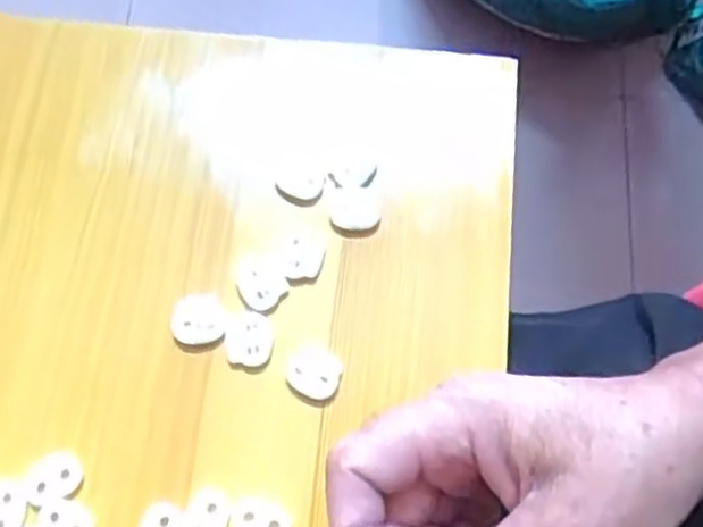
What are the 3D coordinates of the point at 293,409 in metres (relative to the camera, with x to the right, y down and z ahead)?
(-0.024, 0.060, 0.338)

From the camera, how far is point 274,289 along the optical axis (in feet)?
1.166

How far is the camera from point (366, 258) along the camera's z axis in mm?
364

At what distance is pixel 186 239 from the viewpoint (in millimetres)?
362

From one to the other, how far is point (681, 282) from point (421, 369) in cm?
77.4

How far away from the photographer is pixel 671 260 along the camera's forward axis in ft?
3.330

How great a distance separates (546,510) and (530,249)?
2.601 feet

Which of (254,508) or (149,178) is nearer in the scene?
(254,508)

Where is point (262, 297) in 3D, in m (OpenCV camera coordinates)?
(-0.038, 0.014, 0.353)

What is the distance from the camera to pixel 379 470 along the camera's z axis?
0.263 metres

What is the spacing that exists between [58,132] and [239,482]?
17.8 cm

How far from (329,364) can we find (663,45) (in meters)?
0.867

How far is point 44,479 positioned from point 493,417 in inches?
7.21

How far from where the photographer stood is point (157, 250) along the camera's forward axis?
0.361 metres

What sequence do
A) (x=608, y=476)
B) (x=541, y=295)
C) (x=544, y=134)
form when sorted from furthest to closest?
(x=541, y=295), (x=544, y=134), (x=608, y=476)

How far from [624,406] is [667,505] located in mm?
33

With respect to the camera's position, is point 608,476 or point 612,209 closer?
point 608,476

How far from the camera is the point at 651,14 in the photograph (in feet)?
3.233

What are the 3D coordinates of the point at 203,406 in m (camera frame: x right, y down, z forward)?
(-0.061, 0.059, 0.339)

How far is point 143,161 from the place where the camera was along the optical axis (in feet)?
1.229

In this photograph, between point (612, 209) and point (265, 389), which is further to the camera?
point (612, 209)

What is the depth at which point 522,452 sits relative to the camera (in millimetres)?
259

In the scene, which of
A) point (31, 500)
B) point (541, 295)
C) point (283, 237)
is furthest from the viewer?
point (541, 295)
